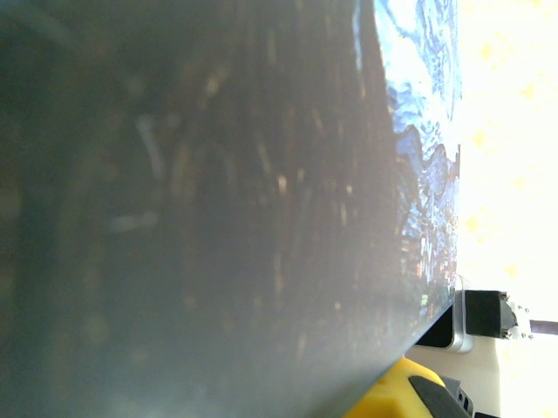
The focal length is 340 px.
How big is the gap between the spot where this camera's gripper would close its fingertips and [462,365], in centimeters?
12.6

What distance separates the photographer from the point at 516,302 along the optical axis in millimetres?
172

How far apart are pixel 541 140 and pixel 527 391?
0.38m

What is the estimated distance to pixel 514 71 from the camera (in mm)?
535

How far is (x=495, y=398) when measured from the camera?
0.16 m

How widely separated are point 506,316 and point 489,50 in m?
0.55

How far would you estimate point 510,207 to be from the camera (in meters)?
0.54

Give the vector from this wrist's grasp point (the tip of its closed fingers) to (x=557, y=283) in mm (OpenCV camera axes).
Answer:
(424, 76, 417)

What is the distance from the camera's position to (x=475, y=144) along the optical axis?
55.9 cm

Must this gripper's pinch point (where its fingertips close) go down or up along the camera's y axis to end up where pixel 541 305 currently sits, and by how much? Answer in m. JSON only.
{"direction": "down", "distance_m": 0.111}

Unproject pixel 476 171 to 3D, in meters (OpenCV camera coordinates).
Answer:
(0.331, -0.062, 0.558)

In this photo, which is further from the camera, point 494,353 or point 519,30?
point 519,30

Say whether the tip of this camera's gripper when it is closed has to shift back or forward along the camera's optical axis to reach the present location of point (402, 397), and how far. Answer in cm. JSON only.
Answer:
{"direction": "back", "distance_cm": 3.7}

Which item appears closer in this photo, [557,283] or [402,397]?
[402,397]

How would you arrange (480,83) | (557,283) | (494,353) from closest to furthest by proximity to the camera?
(494,353) < (557,283) < (480,83)

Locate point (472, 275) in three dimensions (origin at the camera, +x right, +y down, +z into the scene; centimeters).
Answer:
(32.4, 10.8, 56.0)

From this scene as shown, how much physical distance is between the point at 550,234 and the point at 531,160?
11.6cm

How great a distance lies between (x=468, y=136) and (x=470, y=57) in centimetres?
13.2

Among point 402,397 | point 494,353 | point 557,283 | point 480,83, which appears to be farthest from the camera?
point 480,83

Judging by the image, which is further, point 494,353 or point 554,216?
point 554,216

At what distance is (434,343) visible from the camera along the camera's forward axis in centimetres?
17.7

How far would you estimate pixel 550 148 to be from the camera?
0.51m

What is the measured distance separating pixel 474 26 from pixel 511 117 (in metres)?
0.17

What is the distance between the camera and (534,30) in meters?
0.52

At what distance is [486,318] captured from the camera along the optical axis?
0.17 m

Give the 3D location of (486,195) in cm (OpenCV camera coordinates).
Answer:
(34.3, -2.3, 55.2)

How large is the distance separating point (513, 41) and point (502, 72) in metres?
0.05
